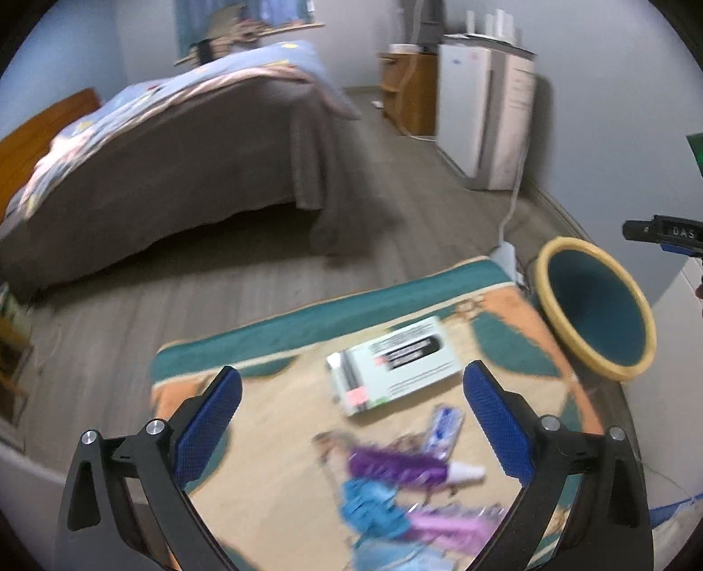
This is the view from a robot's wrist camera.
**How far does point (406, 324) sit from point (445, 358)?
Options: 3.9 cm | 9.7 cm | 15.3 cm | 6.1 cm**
6.1 cm

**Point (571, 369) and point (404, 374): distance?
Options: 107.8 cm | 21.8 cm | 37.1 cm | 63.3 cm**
21.8 cm

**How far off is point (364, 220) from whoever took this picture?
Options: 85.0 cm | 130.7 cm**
85.0 cm

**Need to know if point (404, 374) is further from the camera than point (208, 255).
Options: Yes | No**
No

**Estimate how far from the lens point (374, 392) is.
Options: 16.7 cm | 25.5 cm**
25.5 cm

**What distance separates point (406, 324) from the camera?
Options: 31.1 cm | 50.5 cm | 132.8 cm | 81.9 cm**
31.1 cm

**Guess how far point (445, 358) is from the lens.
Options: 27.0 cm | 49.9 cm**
27.0 cm

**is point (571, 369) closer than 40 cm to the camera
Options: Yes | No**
Yes

